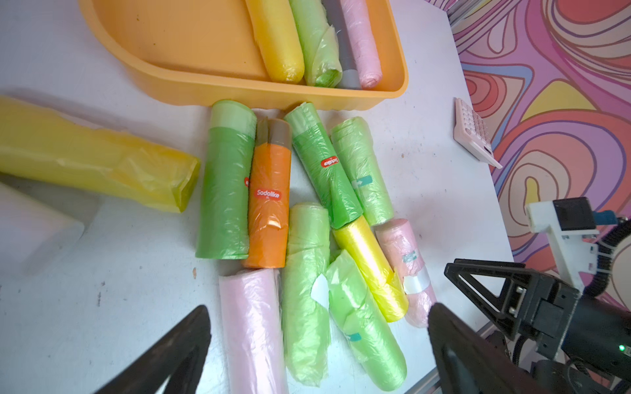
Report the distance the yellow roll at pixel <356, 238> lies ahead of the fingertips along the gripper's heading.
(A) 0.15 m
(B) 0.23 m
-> A
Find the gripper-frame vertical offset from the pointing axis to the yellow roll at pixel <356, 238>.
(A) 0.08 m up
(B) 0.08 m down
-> B
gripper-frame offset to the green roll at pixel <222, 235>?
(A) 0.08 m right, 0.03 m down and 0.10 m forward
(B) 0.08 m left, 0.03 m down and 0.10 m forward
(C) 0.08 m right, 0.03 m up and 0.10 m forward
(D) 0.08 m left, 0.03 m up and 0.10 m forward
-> B
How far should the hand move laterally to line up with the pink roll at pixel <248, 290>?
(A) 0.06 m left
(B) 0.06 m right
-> A
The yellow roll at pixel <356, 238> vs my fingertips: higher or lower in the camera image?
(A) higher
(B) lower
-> A
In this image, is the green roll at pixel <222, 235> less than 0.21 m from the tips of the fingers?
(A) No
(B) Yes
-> B
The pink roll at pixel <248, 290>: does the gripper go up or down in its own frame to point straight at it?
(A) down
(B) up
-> A
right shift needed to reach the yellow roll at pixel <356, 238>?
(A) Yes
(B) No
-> A
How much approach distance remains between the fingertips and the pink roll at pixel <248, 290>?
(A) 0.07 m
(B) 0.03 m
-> A
